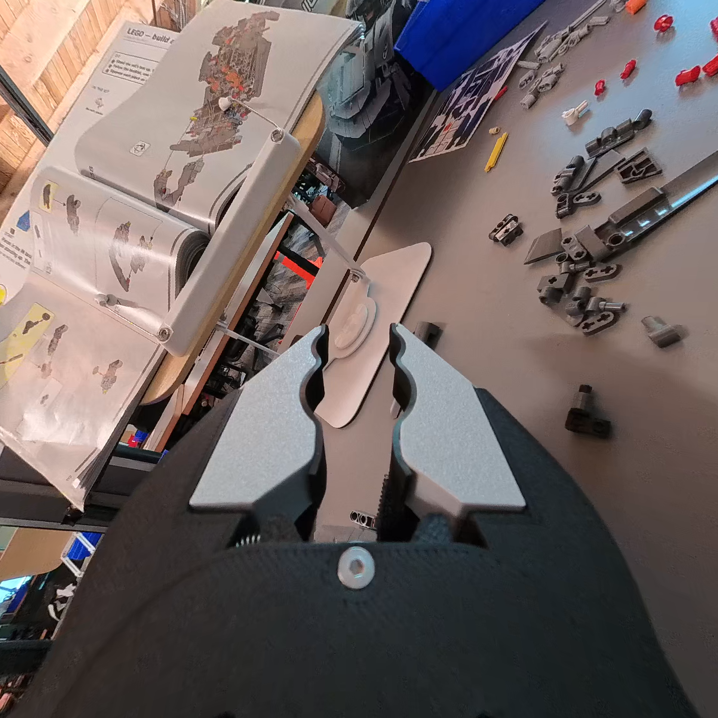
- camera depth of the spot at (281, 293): 452.7 cm
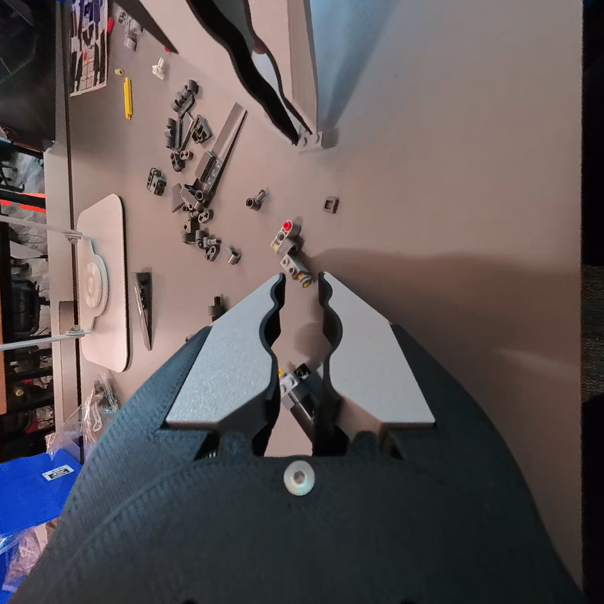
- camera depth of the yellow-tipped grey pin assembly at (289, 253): 16.0 cm
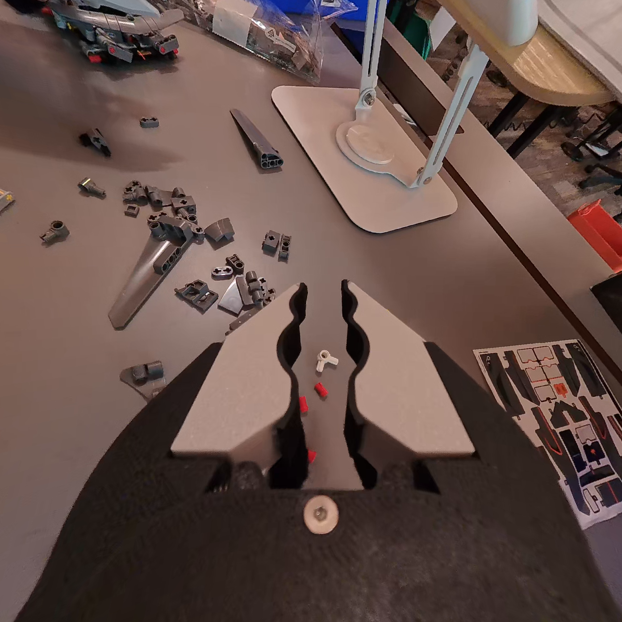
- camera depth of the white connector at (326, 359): 21.1 cm
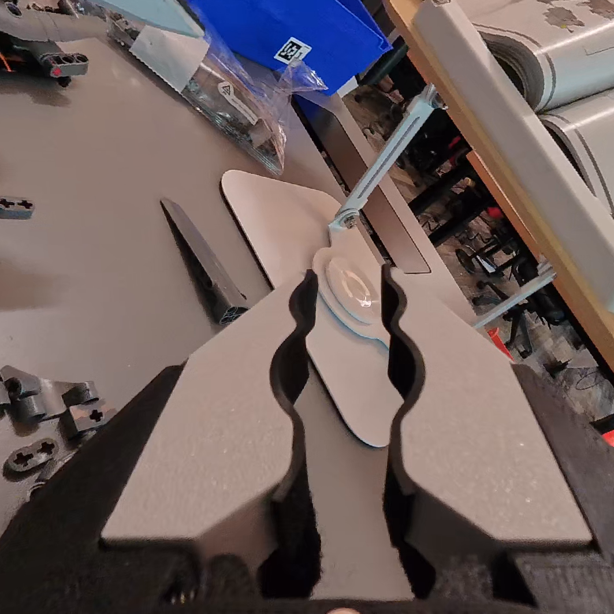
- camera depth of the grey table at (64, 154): 25.4 cm
